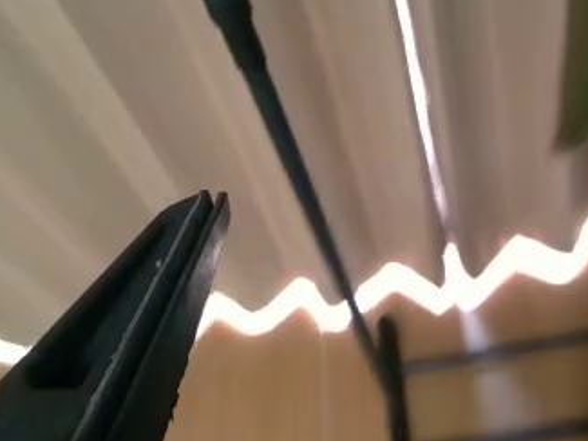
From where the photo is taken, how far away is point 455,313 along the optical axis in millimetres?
1137

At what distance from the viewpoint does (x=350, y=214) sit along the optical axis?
1.075 metres

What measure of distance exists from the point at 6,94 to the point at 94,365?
34.60 inches

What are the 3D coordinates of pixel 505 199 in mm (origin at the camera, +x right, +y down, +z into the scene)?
(370, -37, 1011)

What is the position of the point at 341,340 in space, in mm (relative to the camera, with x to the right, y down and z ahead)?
(93, 239, 1182)

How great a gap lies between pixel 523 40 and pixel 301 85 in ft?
1.037

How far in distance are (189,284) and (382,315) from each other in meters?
1.086

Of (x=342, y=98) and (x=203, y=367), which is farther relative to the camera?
(x=203, y=367)

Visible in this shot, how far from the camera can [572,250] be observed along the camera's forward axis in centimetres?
110.8

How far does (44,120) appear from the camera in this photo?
939 mm

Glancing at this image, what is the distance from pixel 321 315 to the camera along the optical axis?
1.230 meters

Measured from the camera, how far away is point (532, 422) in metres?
0.965

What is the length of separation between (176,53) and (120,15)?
0.083m

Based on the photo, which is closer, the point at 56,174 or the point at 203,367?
the point at 56,174

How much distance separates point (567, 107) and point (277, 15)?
43.7 cm

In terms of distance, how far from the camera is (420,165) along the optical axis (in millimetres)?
913

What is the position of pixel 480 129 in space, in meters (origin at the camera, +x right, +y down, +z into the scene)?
(0.286, -0.142, 0.894)

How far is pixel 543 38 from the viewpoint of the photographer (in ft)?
2.504

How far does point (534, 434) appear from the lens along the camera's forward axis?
0.953 m

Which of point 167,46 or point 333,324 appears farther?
point 333,324

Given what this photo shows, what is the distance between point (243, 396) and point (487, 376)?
1.546 feet
